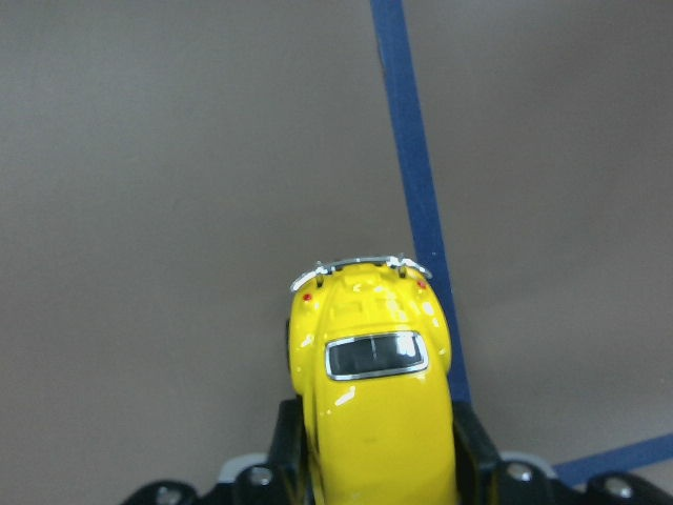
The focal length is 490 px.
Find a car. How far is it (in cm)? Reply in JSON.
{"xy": [370, 342], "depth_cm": 12.9}
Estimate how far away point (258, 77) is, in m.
0.153
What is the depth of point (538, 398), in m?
0.174
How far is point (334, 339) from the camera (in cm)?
13.0
